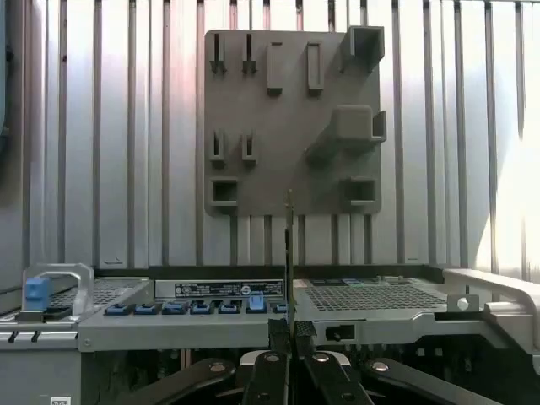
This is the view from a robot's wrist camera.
Prompt: How far does the camera sit from the spot at pixel (26, 187)? Say it as you would aloud.
Response: Three hundred seventy-seven millimetres

Prompt: Could you figure out which of the spot at pixel (523, 363) and the spot at pixel (325, 166) is farther away?
Response: The spot at pixel (325, 166)

Prompt: The spot at pixel (509, 71) and the spot at pixel (13, 332): which is further from the camera?
Response: The spot at pixel (509, 71)

Prompt: Is the spot at pixel (443, 121) more than 300 millimetres from where the picture was taken?
Response: Yep

Prompt: How far away from the viewer does the spot at pixel (117, 217) sit? Say it as you would aloud.
Response: Three hundred eighty-two millimetres

Prompt: Can you estimate how far the spot at pixel (509, 71) is from the spot at pixel (13, 332)? Say it as you would aloud.
Response: Five hundred sixty-seven millimetres

